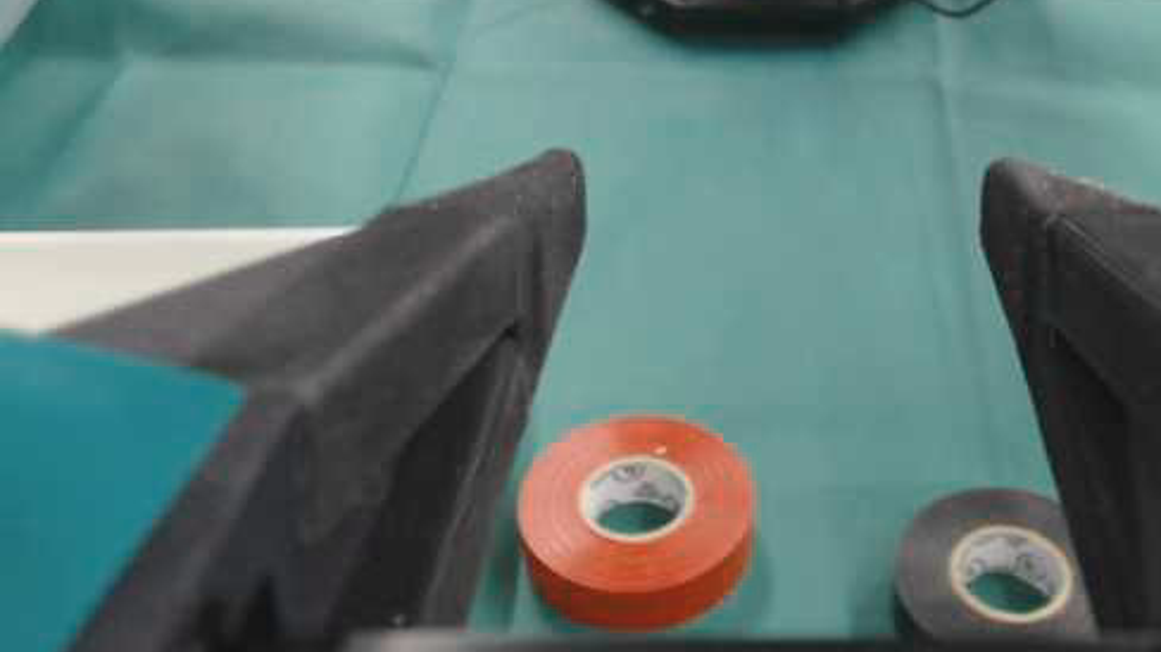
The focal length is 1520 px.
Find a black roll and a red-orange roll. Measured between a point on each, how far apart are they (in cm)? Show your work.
Black roll: at (936, 579), depth ≈ 45.3 cm
Red-orange roll: at (631, 565), depth ≈ 45.4 cm
Gap across the image ≈ 9.1 cm
Depth gap = 45.4 − 45.3 = 0.1 cm
Straight-line distance = √(gap across the image² + depth gap²) = √(9.1² + 0.1²) = 9.1 cm
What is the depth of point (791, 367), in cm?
56.0
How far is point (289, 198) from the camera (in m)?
0.649
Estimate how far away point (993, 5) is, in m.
0.809
